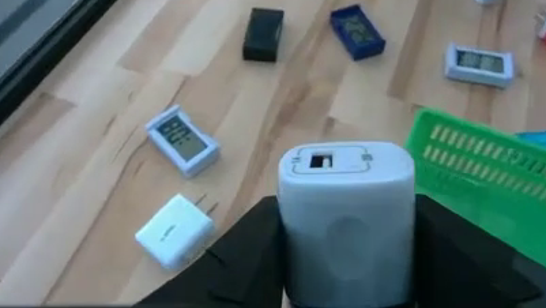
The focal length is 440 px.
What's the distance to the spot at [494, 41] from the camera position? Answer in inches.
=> 17.4 in.
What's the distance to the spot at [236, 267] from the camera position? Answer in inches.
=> 2.8 in.
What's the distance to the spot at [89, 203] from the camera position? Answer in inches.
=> 14.5 in.
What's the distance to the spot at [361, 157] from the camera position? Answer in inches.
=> 3.6 in.
